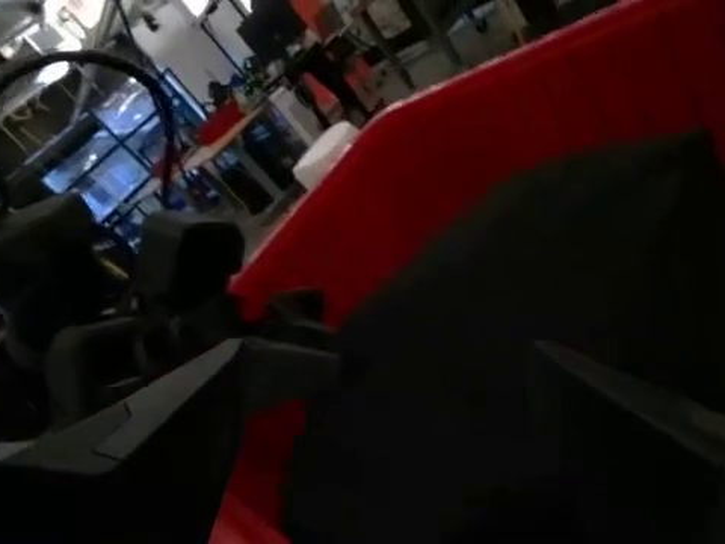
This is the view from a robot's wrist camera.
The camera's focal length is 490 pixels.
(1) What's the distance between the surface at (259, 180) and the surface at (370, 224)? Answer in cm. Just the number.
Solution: 401.0
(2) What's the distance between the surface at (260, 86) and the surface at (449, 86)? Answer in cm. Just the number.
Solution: 411.0
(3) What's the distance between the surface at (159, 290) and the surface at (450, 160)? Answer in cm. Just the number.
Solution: 36.2
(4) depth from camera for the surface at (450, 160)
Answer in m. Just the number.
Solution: 0.535
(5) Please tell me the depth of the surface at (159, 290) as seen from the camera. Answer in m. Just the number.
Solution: 0.266
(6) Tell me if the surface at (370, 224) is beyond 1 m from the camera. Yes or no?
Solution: No
